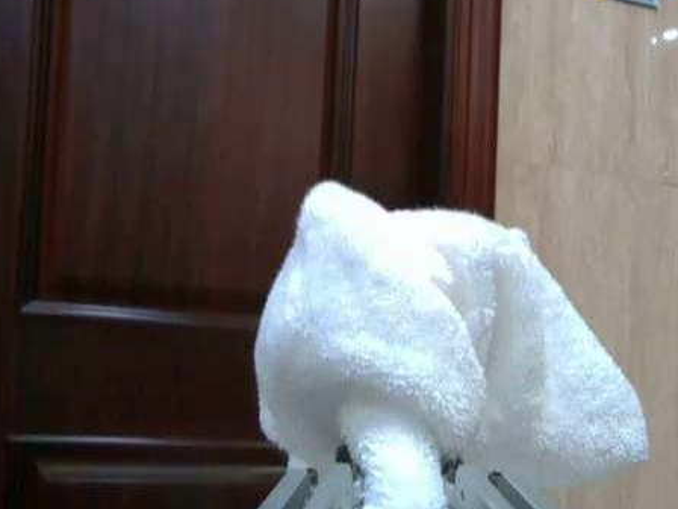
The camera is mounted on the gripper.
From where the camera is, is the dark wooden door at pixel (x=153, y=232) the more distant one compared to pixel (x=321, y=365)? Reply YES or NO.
YES.
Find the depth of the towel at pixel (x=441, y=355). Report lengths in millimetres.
192 millimetres, roughly.
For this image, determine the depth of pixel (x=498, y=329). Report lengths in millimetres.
About 218 millimetres.
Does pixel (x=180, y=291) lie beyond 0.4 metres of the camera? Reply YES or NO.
YES.
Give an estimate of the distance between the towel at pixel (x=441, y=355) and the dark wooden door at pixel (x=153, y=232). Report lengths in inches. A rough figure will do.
I get 26 inches.
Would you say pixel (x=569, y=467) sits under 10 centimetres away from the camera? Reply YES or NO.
NO.
